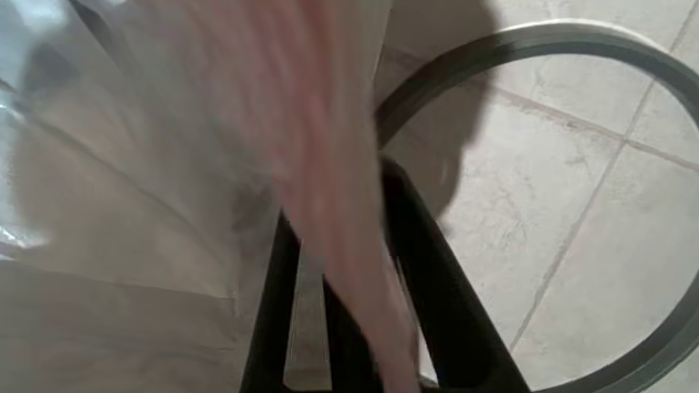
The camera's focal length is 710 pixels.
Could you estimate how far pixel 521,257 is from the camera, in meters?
Somewhere near 0.435 m.
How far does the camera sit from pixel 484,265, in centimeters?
Roughly 43.4 cm from the viewpoint.
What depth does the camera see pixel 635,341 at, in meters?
About 0.464 m.
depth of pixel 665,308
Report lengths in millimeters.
Maybe 457 mm.
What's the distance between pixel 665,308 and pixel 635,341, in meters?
0.028 m or so.
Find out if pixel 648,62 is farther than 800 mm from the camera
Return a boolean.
false
